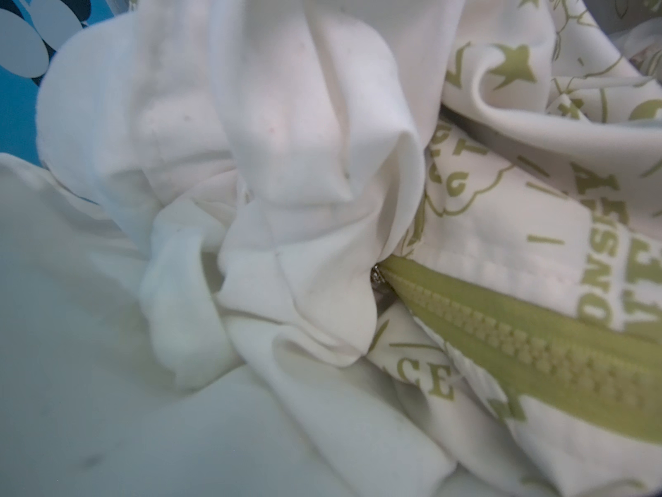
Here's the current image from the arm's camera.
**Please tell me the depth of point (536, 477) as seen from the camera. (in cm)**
6.7cm

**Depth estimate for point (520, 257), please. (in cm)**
5.7cm

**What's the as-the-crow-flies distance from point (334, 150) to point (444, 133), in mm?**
33mm

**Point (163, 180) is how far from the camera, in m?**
0.102m

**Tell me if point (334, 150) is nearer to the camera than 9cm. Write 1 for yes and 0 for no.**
1

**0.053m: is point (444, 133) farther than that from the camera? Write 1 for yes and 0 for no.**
1

